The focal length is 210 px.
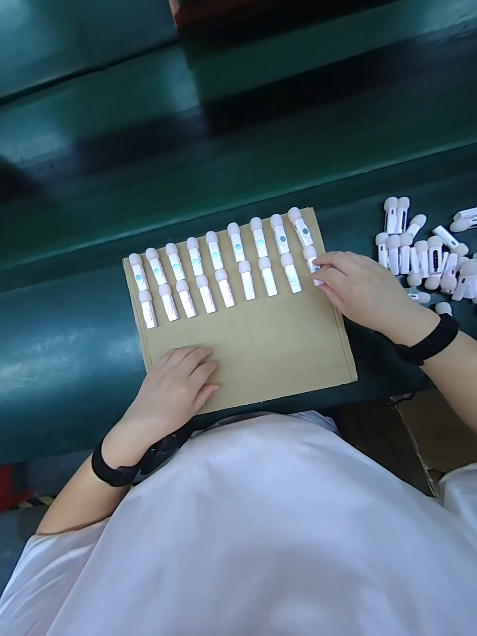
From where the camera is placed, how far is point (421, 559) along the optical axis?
0.521 ft

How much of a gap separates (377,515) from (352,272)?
9.87 inches

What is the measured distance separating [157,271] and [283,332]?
0.785 ft

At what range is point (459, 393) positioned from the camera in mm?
252

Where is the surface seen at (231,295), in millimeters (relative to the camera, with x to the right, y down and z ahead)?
(-11, -38, 352)

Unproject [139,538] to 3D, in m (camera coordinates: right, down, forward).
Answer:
(-0.092, 0.206, 0.198)

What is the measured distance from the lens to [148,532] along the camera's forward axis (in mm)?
201

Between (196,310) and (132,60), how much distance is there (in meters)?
0.59

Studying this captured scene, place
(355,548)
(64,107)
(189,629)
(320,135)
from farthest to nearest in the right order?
(64,107), (320,135), (355,548), (189,629)

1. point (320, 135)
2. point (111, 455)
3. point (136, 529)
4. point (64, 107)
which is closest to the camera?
point (136, 529)

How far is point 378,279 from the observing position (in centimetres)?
27.2

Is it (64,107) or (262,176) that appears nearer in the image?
(262,176)

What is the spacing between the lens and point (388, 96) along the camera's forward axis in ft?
1.34

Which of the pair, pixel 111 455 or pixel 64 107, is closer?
pixel 111 455

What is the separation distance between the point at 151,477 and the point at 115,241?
0.42 metres

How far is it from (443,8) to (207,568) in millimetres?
909

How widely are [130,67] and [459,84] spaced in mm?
668

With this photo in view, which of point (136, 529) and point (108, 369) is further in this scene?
point (108, 369)

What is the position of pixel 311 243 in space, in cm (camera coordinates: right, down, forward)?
(11.8, -12.1, 34.4)

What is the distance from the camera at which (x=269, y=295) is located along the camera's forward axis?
0.35 metres

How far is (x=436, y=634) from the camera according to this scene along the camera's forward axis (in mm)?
131

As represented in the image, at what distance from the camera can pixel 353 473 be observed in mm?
230

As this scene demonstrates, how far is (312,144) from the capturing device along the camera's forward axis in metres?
0.41
